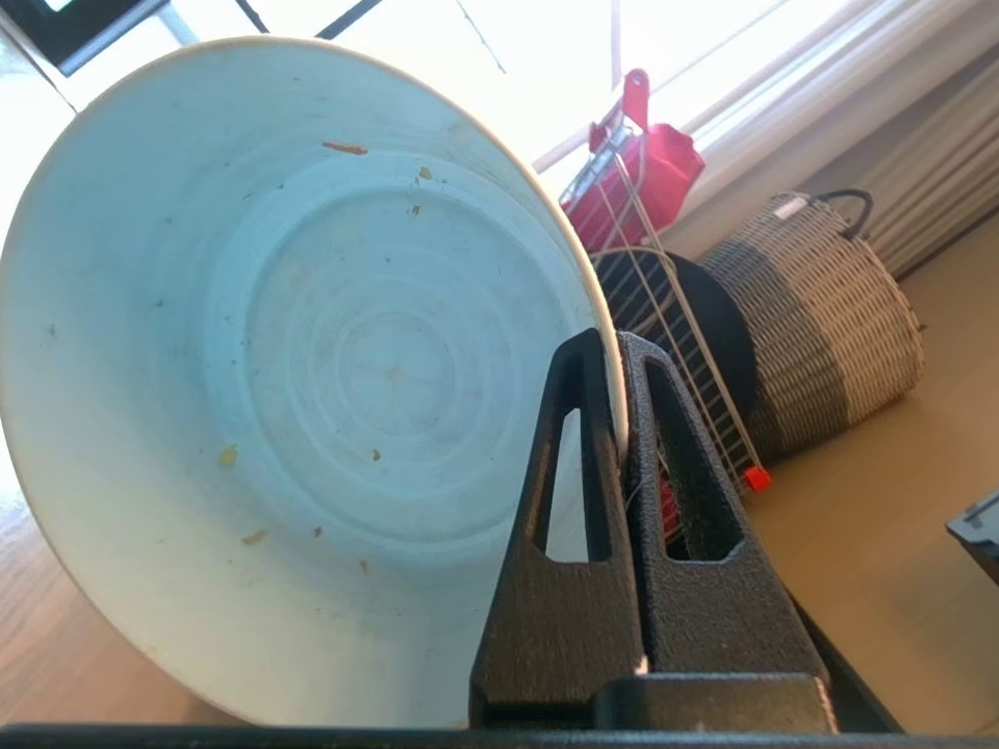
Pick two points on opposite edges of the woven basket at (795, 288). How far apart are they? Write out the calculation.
True span ≈ 36.7 cm
Edges: (762, 212), (853, 423)
Apparent span = √((853 − 762)² + (423 − 212)²) = 230 px
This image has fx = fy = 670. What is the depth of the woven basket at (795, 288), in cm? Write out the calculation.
Depth = focal length × true span ÷ apparent span = 670 × 36.7 ÷ 230 = 106.9 cm
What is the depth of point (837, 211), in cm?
106.6
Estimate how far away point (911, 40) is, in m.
1.05
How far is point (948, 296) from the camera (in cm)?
116.1
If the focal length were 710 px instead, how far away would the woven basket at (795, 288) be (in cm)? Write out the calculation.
Depth = focal length × true span ÷ apparent span = 710 × 36.7 ÷ 230 = 113.3 cm
